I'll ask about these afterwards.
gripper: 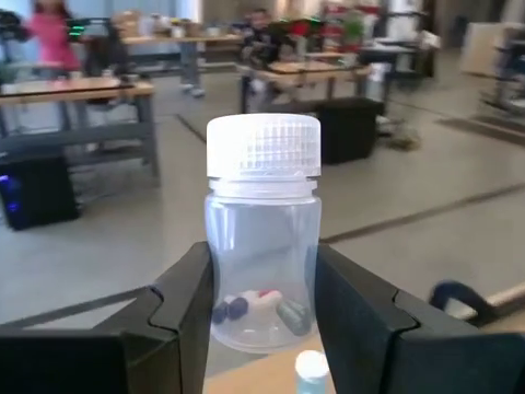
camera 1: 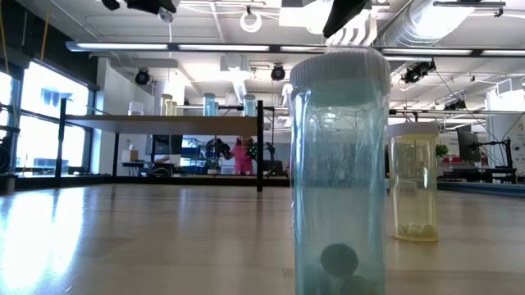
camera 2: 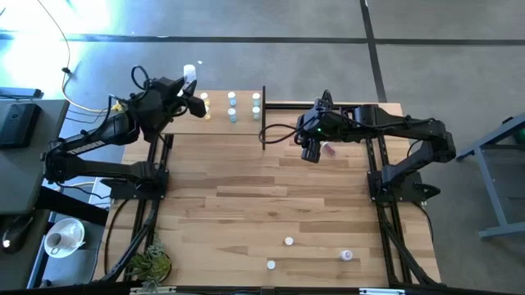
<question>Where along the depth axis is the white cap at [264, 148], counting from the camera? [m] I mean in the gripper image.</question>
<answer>Around 0.09 m</answer>
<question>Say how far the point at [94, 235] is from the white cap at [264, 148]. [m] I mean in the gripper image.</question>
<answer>Around 2.48 m</answer>
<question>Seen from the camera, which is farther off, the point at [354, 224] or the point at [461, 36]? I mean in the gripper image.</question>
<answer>The point at [461, 36]</answer>
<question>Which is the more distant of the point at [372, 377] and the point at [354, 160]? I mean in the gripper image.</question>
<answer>The point at [354, 160]</answer>
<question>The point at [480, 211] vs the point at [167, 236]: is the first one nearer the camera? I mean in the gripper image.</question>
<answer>No</answer>
